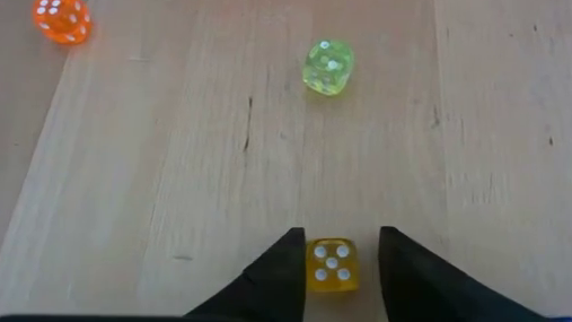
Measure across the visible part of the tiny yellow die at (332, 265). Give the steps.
Actual size ~ 1.4 cm
Edges: (332, 238), (332, 290)
Apparent size = 290 - 238 = 52 px
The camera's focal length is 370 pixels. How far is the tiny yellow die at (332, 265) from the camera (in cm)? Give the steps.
Distance = focal length * actual size / apparent size = 370 * 1.4 / 52 = 10.0 cm
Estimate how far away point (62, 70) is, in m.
0.128
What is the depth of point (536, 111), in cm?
12.0
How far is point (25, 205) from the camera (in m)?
0.114
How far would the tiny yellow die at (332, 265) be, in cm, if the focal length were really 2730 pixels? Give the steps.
Distance = focal length * actual size / apparent size = 2730 * 1.4 / 52 = 73.5 cm
